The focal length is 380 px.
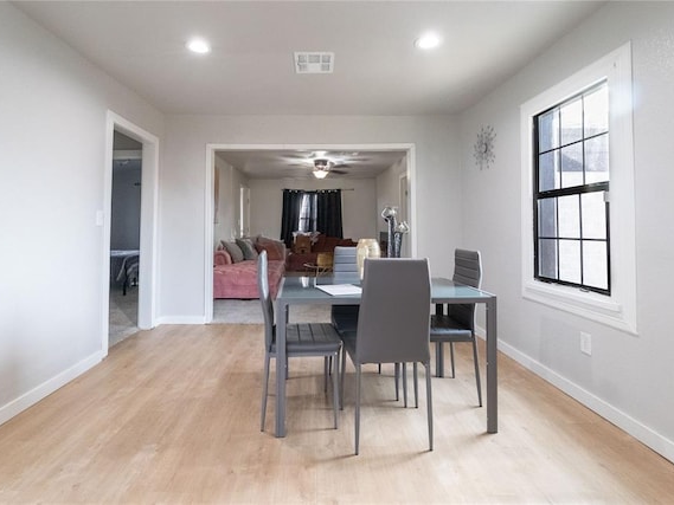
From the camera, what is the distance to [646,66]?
1870 millimetres

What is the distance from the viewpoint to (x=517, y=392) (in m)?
2.49

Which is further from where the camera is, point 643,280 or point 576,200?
point 576,200

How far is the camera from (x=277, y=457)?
5.81ft

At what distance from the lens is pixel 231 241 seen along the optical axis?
7.71 m

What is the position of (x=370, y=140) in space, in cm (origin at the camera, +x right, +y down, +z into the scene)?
(38, -128, 434)

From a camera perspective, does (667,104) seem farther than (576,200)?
No

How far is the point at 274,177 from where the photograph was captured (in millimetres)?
9943

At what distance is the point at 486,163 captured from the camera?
144 inches

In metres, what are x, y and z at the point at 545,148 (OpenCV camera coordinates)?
(1.56, -0.78, 2.82)

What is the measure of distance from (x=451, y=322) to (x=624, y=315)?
37.2 inches

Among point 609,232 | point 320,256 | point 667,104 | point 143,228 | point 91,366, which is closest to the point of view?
point 667,104

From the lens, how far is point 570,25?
2.37 m

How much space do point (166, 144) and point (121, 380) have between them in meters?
2.69

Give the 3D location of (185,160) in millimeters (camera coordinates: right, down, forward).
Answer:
(-1709, -1043, 4353)

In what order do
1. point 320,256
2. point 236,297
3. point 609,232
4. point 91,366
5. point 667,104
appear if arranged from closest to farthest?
point 667,104 < point 609,232 < point 91,366 < point 236,297 < point 320,256

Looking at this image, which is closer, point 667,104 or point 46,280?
point 667,104

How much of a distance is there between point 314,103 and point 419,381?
2826mm

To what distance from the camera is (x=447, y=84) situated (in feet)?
11.1

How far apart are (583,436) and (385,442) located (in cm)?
102

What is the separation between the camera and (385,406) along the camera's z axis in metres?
2.31

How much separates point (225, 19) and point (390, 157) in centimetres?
513

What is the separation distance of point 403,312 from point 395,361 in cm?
25
